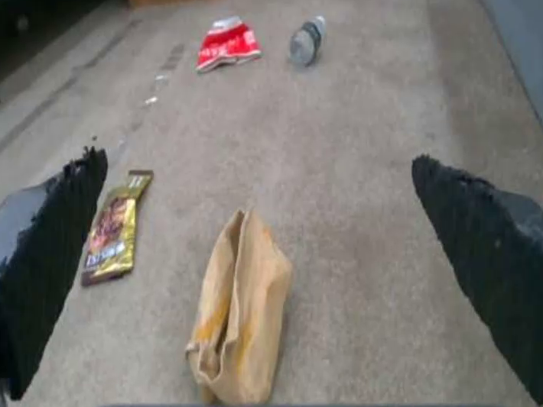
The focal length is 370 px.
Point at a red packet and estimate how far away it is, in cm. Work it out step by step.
Pixel: (229, 44)
Edges: (200, 49), (254, 35)
Apparent span = √((254 - 200)² + (49 - 35)²) = 56 px
Actual span ≈ 14.2 cm
Distance from the camera = focal length × actual span / apparent span = 370 × 14.2 / 56 = 93.8 cm
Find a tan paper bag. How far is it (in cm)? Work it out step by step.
Pixel: (236, 333)
Edges: (199, 301), (282, 315)
Apparent span = √((282 - 199)² + (315 - 301)²) = 84 px
Actual span ≈ 9.1 cm
Distance from the camera = focal length × actual span / apparent span = 370 × 9.1 / 84 = 40.1 cm
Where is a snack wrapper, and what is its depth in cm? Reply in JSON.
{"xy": [112, 239], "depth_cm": 57.6}
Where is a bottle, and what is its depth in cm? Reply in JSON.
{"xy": [305, 43], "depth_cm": 84.6}
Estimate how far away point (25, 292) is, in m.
0.07
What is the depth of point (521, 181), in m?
0.51
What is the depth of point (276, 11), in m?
1.17
